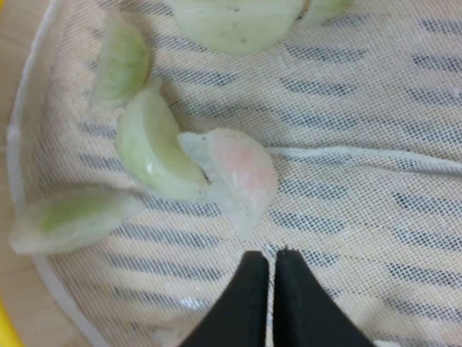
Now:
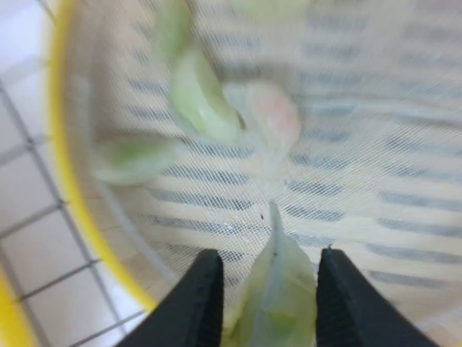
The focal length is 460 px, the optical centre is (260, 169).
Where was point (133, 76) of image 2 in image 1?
[77, 119]
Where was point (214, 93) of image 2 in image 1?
[168, 144]
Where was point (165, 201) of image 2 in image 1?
[116, 268]
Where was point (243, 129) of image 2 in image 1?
[208, 183]
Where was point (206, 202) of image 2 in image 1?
[168, 272]
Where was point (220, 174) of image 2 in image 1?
[184, 237]
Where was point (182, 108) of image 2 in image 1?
[127, 161]
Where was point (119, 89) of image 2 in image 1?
[61, 135]
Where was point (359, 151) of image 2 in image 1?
[358, 211]
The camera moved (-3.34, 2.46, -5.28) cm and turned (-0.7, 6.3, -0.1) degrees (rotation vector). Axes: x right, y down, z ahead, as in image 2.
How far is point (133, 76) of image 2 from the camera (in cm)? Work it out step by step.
Same point in image 1: (77, 119)
Lens distortion: small
Corrected for the turn = (77, 119) rotated by (0.7, -6.3, 0.1) degrees = (15, 110)
Parallax in x = 15 - 133 = -118 px
Pixels from centre = 15 - 260 = -245 px
Depth = (focal length · move right - pixels from centre · move ahead) / parallax = (460 · (-3.34) - (-245) · (-5.28)) / (-118) = (-1536.4 - 1293.6) / (-118) = -2830 / (-118) = 24.0 cm
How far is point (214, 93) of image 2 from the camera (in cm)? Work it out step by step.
Same point in image 1: (168, 144)
Lens distortion: small
Corrected for the turn = (168, 144) rotated by (0.7, -6.3, 0.1) degrees = (114, 137)
Parallax in x = 114 - 214 = -100 px
Pixels from centre = 114 - 260 = -146 px
Depth = (focal length · move right - pixels from centre · move ahead) / parallax = (460 · (-3.34) - (-146) · (-5.28)) / (-100) = (-1536.4 - 770.88) / (-100) = -2307.28 / (-100) = 23.1 cm
